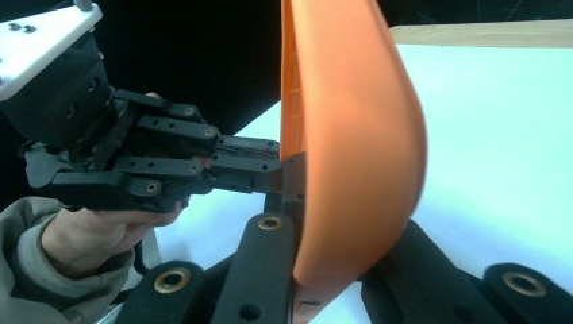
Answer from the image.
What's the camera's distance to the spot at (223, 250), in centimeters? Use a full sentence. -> The z-distance from the camera to the spot at (223, 250) is 34.2 centimeters.
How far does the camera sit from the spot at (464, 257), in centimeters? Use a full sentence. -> From the lens, the spot at (464, 257) is about 21.5 centimeters away.
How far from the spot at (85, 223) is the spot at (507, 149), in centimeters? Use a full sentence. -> The distance separating the spot at (507, 149) and the spot at (85, 223) is roughly 33.8 centimeters.
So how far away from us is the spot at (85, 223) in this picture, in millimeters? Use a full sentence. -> The camera is separated from the spot at (85, 223) by 186 millimeters.
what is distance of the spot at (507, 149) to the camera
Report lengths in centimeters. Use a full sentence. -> Seen from the camera, the spot at (507, 149) lies at a depth of 26.1 centimeters.
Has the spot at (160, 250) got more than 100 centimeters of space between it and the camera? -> no
